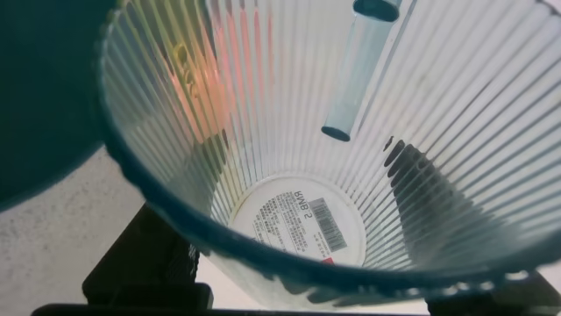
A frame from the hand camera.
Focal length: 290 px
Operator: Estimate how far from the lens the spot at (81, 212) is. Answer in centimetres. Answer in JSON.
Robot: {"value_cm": 28.3}
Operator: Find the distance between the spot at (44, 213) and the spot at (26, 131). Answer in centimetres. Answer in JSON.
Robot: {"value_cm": 15.8}
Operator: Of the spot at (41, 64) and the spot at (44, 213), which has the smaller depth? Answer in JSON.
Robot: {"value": "spot at (41, 64)"}
